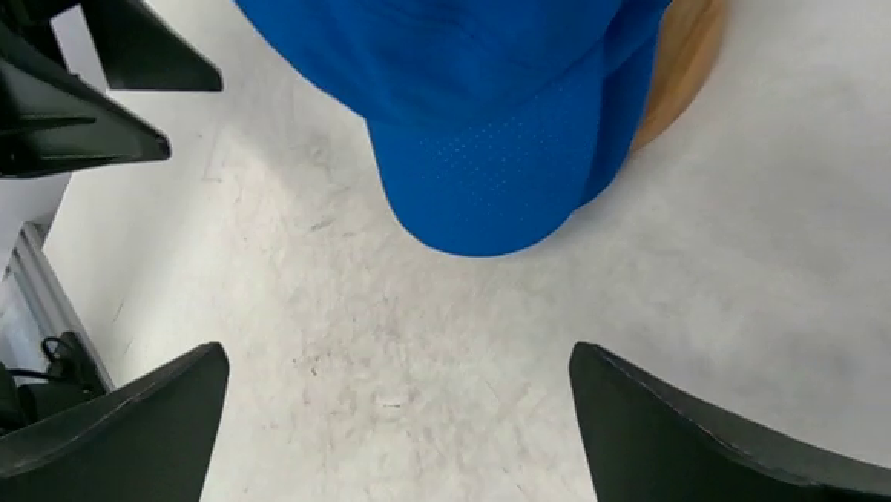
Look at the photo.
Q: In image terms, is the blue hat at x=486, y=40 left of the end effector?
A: nope
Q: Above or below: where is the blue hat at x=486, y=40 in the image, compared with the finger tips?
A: above
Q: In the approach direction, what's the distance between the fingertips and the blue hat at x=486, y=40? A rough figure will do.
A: roughly 10 centimeters
